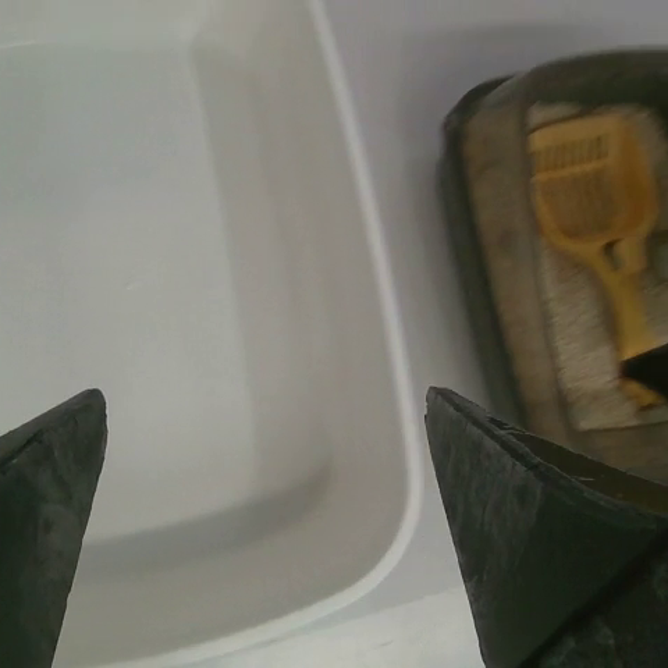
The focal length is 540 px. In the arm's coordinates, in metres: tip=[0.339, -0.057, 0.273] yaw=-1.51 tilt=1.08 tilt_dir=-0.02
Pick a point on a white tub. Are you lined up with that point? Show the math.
White tub: pixel (88, 194)
Spot straight below the gripper: (219, 430)
Gap right in the picture ≈ -0.103 m
Gap up in the picture ≈ 0.179 m
Picture right, in the arm's axes = (cos(yaw), sin(yaw)) = (cos(-1.51), sin(-1.51)) = (0.061, -0.998)
Picture up, in the arm's axes = (-sin(yaw), cos(yaw)) = (0.998, 0.061)
Move = gap right × picture right + gap up × picture up = -0.103 × (0.061, -0.998) + 0.179 × (0.998, 0.061) = (0.172, 0.114) m
Target = tip + move = (0.339, -0.057) + (0.172, 0.114) = (0.511, 0.057) m
Distance to move = √(0.172² + 0.114²) = 0.206 m
Lined up (within 0.02 m)? 0.206 ≥ 0.02, so no
